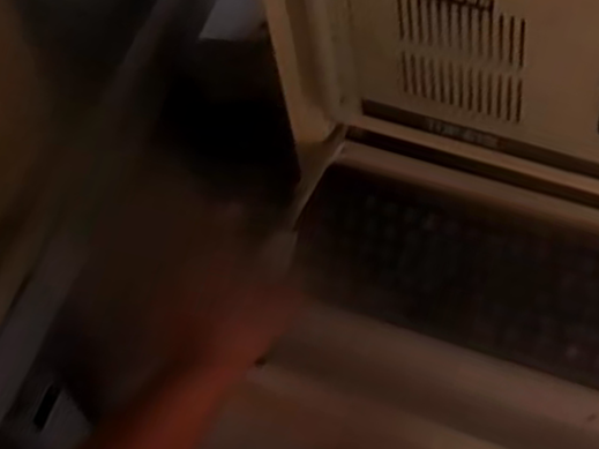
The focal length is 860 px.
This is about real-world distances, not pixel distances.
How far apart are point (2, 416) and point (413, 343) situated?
924 mm

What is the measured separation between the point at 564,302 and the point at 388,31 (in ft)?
0.827

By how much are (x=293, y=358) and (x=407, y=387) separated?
0.304ft

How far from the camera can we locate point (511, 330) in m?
0.659

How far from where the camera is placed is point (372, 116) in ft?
2.422

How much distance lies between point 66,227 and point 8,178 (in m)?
0.125

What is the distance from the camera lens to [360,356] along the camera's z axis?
2.249ft

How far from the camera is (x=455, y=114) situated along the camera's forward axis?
26.98 inches

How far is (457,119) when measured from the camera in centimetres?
68.7

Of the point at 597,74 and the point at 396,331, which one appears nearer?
the point at 597,74

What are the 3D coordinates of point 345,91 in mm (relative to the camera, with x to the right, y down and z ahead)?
(40, -113, 724)

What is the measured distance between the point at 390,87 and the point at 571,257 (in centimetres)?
20.2

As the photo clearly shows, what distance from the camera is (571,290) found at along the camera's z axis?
66.2 centimetres

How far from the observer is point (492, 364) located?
0.655m

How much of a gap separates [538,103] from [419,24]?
0.107 meters

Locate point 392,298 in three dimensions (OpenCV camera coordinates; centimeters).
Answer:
(7.7, 6.0, 69.8)

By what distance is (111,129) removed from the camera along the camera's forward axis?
160.1cm

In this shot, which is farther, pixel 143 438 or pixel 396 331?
pixel 396 331

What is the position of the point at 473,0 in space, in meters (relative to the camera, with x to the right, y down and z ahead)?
(0.123, -0.158, 0.589)

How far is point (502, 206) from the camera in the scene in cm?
71.9
